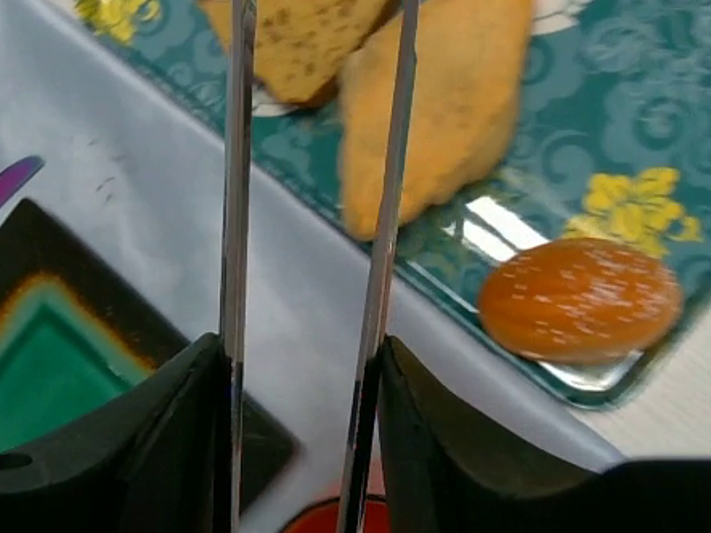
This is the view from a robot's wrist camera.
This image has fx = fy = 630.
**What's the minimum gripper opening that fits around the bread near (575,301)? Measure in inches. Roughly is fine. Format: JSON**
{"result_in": 2}

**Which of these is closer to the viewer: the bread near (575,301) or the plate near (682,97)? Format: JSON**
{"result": "bread"}

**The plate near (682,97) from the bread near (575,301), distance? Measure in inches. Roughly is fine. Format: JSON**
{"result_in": 5}

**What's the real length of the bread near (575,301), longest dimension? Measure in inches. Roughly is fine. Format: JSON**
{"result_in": 3}

